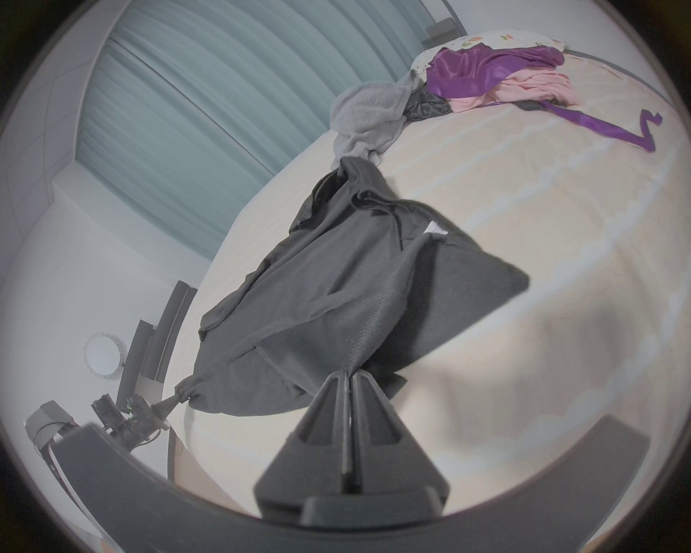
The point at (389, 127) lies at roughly 299 mm from the camera.
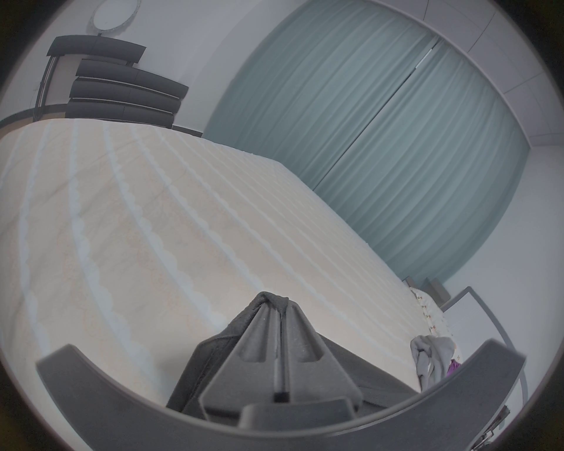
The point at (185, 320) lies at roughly 114 mm from the camera.
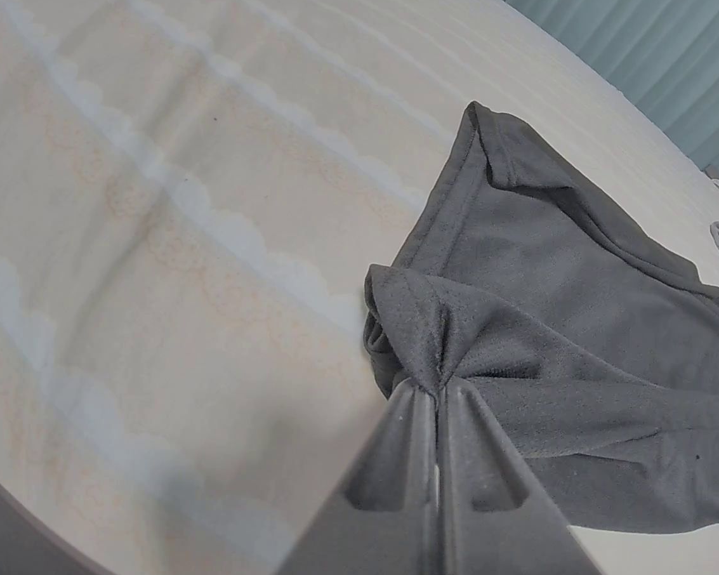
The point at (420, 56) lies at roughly 257 mm from the camera.
